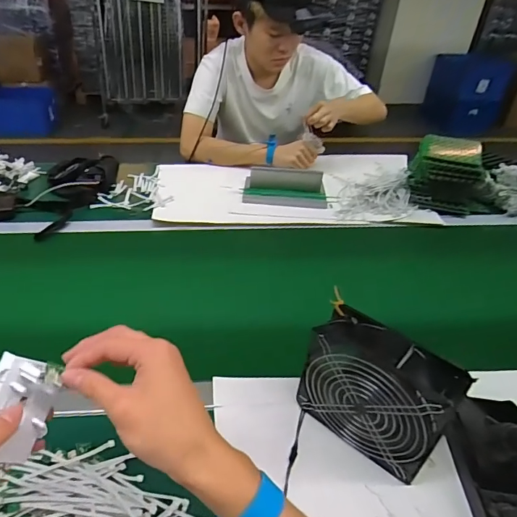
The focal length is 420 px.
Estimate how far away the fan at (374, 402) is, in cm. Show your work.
Opposite edges: (307, 350), (444, 432)
True size ≈ 18.1 cm
Apparent size = √((444 - 307)² + (432 - 350)²) = 160 px
Distance from the camera = focal length × true size / apparent size = 420 × 18.1 / 160 = 47.5 cm
